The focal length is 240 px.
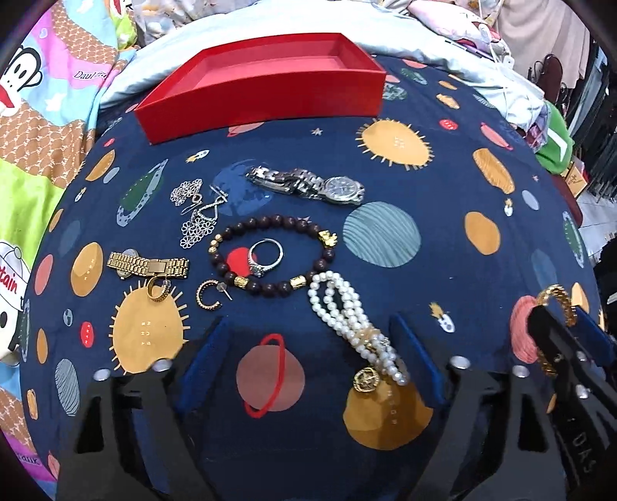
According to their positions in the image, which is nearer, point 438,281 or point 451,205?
point 438,281

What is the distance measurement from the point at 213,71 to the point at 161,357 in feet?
1.38

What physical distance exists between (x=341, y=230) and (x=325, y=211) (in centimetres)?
1.7

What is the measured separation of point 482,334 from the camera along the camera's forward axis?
0.349ft

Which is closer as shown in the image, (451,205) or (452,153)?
(451,205)

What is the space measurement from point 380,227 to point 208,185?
0.417 feet

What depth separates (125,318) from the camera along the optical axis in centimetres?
11.6

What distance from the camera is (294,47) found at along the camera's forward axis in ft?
0.94

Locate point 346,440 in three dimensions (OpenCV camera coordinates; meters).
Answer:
(0.019, 0.093, 0.087)

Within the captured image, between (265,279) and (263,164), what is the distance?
0.301ft

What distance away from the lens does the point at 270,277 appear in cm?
13.0

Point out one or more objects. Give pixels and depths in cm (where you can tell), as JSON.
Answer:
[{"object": "gold hoop earring", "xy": [208, 297]}, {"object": "gold watch band", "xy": [149, 266]}, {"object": "dark planet-print cloth", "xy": [424, 185], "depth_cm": 15.7}, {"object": "empty red box", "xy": [262, 100], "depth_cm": 17.5}, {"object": "dark bead bracelet", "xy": [278, 222]}, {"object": "silver watch", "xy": [309, 185], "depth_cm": 15.0}]

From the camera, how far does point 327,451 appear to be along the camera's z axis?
0.09 metres

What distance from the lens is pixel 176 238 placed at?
14.3cm

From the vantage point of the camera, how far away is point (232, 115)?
0.18 meters

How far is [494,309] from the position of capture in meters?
0.11

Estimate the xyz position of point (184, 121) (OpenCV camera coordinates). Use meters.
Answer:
(-0.118, -0.123, 0.180)

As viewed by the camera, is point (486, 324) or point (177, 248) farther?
point (177, 248)
